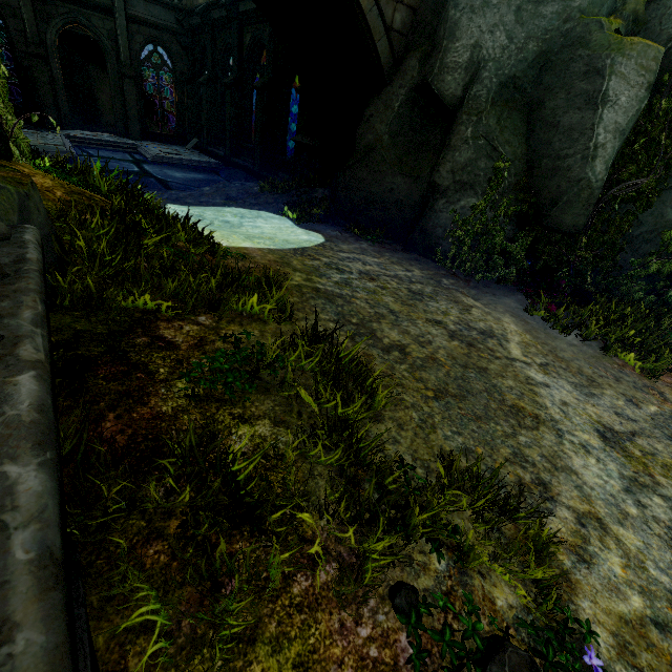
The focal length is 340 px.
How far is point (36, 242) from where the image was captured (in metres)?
1.95

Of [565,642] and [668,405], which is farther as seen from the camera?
[668,405]

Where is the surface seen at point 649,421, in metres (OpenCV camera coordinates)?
(3.87, 1.06, 4.14)

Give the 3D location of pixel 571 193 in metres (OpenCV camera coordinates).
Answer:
(4.32, -2.61, 6.16)

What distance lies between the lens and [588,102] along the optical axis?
5.72 m

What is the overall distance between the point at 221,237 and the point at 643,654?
6088 mm

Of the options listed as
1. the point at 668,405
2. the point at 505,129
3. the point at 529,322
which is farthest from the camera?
the point at 505,129

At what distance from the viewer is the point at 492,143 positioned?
6629 millimetres

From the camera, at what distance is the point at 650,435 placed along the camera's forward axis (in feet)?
12.6

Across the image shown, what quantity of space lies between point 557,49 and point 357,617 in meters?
8.68

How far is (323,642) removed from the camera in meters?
1.42

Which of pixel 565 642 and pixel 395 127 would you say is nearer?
pixel 565 642

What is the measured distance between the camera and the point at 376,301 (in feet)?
16.3

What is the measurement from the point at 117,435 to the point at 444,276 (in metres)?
6.75

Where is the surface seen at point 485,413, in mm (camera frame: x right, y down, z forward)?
(1461, 754, 3281)

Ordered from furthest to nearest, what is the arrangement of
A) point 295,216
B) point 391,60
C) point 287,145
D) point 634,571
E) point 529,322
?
point 287,145 → point 295,216 → point 391,60 → point 529,322 → point 634,571

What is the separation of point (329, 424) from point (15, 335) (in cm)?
170

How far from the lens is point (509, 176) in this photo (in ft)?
22.3

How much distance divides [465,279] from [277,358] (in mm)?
5723

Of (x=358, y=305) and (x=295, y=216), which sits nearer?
(x=358, y=305)

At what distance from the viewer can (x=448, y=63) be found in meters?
6.56

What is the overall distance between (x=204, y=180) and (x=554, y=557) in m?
15.6

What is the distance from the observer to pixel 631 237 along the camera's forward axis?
682 cm
